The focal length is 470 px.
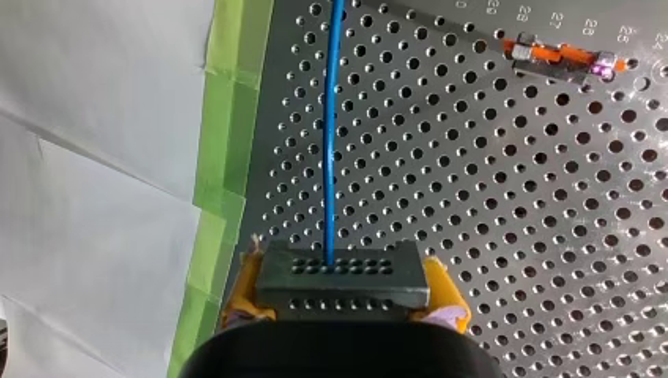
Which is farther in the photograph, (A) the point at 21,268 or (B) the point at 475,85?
(A) the point at 21,268

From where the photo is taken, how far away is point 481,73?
319 millimetres

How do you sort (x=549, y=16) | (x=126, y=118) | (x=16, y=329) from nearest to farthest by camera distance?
(x=549, y=16) → (x=126, y=118) → (x=16, y=329)

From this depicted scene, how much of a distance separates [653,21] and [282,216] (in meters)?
0.288

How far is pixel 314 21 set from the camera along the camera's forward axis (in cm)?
34.9

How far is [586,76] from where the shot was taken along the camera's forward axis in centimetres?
29.9

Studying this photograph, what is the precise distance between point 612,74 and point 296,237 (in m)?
0.256

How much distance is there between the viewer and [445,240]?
1.186ft

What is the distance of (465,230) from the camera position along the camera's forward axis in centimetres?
35.1

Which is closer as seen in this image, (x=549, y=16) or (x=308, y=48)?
(x=549, y=16)

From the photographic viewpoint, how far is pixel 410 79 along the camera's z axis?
0.336 m

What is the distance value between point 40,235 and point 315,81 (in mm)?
377

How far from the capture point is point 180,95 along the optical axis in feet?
1.328

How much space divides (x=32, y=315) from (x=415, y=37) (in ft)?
1.859

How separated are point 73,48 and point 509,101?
38.4cm

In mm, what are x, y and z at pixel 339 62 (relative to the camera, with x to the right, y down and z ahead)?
(3, -103, 349)

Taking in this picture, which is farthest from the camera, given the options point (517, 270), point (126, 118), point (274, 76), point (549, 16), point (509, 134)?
point (126, 118)

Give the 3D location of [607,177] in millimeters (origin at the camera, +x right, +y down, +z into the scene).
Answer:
(178, -16, 313)

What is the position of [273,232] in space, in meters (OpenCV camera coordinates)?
(-0.054, 0.026, 0.411)

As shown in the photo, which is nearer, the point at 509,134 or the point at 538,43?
the point at 538,43

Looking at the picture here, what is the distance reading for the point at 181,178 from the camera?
0.427m

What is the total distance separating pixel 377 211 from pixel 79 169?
30.3cm

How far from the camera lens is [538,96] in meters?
0.312
